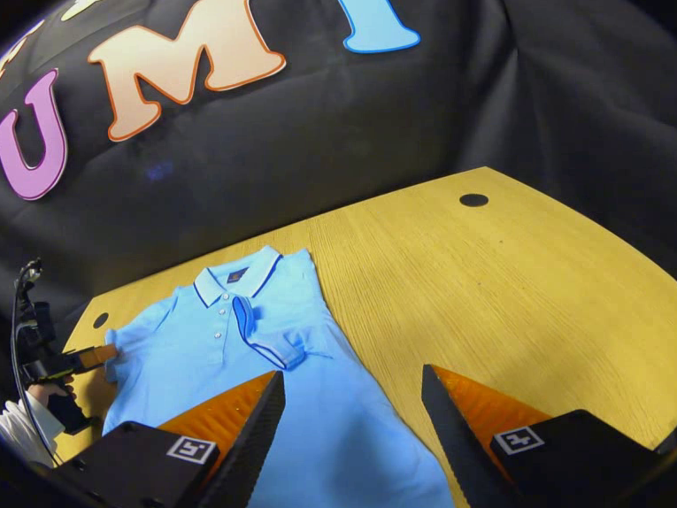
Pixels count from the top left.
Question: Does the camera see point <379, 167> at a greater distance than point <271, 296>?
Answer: Yes

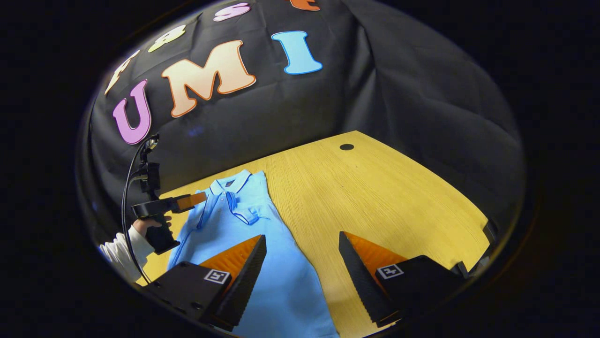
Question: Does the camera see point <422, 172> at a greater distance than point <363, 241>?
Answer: Yes

